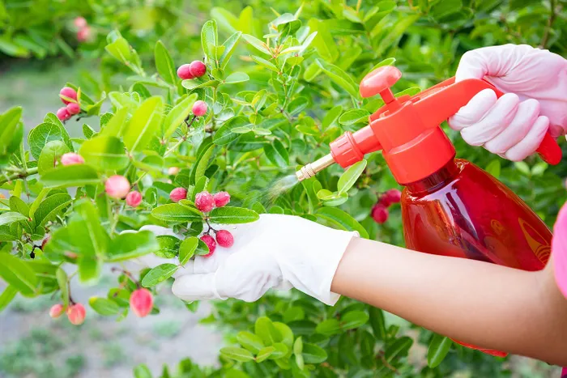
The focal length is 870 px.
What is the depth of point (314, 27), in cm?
100.4
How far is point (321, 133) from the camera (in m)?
0.97
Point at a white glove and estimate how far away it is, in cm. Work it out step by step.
Pixel: (263, 261)
Endpoints: (138, 262), (357, 235)
Size in the image = sqrt((357 - 138)^2 + (262 - 235)^2) = 221 px
Physical size ≈ 20.4 cm
Distance from the camera = focal length * physical size / size in the image = 870 * 20.4 / 221 = 80.3 cm
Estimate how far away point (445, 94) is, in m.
0.78
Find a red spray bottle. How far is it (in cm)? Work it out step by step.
Pixel: (443, 178)
Endpoints: (360, 83), (533, 268)
Size in the image = sqrt((533 - 360)^2 + (268 - 83)^2) = 253 px
Physical size ≈ 22.9 cm
Distance from the camera = focal length * physical size / size in the image = 870 * 22.9 / 253 = 78.7 cm
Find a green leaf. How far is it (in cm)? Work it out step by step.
Pixel: (70, 176)
Endpoints: (40, 179), (97, 174)
Size in the image = sqrt((97 - 40)^2 + (179 - 174)^2) = 57 px
Physical size ≈ 4.4 cm
Distance from the camera = focal length * physical size / size in the image = 870 * 4.4 / 57 = 67.2 cm
